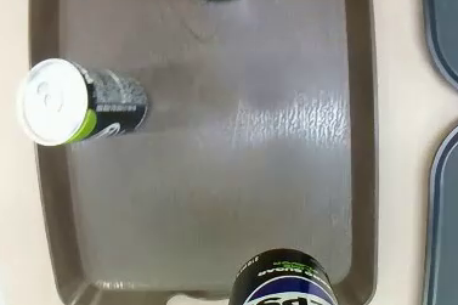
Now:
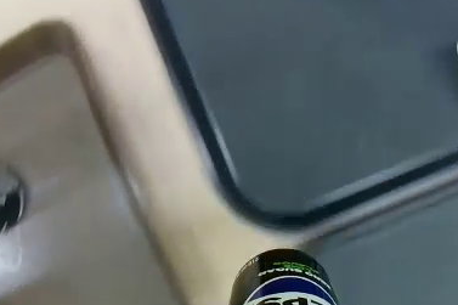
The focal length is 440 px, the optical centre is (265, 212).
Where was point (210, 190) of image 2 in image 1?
[415, 43]
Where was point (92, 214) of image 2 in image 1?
[308, 22]
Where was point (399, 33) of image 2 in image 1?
out of view
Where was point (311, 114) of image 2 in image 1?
out of view
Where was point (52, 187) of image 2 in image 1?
out of view
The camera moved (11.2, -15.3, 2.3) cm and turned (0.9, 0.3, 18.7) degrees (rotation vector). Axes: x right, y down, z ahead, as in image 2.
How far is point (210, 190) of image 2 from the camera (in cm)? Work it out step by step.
Match in image 1: (415, 43)
Lens distortion: too large to triangulate
Depth ≈ 31.5 cm
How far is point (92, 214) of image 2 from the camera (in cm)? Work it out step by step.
Match in image 1: (308, 22)
Lens distortion: too large to triangulate
Depth ≈ 31.3 cm
